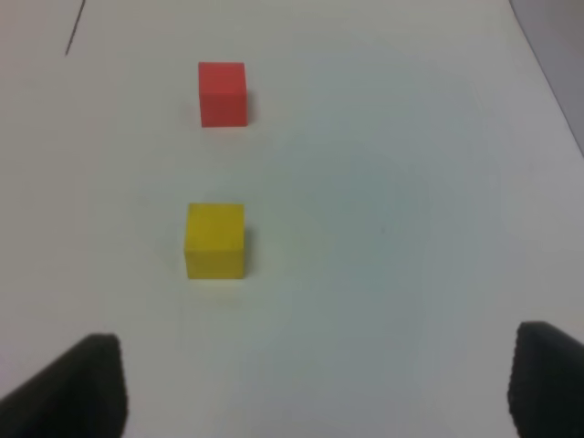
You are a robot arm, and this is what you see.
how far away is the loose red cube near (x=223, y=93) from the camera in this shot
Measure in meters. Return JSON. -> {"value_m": 0.476}
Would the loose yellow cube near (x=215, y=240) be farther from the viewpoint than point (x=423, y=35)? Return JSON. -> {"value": false}
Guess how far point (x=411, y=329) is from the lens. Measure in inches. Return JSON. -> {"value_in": 15.5}
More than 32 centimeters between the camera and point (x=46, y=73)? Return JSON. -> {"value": true}
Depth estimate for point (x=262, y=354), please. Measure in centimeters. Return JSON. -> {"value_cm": 37.4}
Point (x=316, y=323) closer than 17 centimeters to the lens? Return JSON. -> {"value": false}
